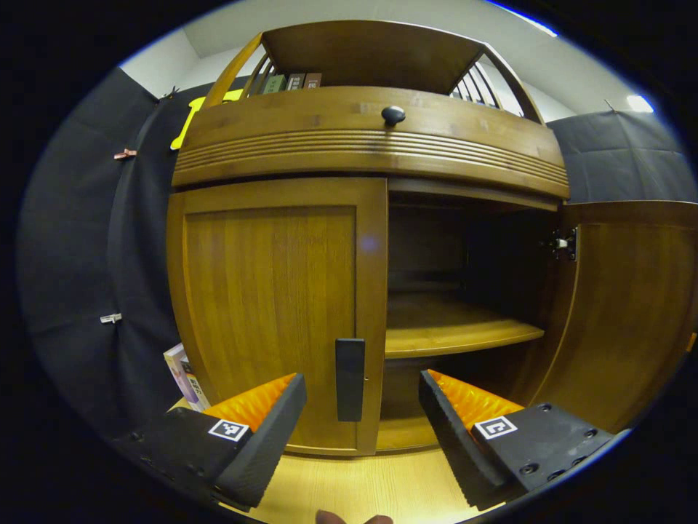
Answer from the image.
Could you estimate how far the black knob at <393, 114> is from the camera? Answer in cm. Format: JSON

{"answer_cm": 21}

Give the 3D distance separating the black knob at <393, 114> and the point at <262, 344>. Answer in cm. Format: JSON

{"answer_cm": 35}

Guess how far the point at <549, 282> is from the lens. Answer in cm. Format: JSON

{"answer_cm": 25}

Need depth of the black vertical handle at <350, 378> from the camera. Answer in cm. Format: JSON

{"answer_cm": 23}

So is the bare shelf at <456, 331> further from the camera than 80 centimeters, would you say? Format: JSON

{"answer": false}

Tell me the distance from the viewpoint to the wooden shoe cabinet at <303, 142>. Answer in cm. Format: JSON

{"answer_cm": 24}

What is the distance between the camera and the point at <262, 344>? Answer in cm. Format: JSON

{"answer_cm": 26}

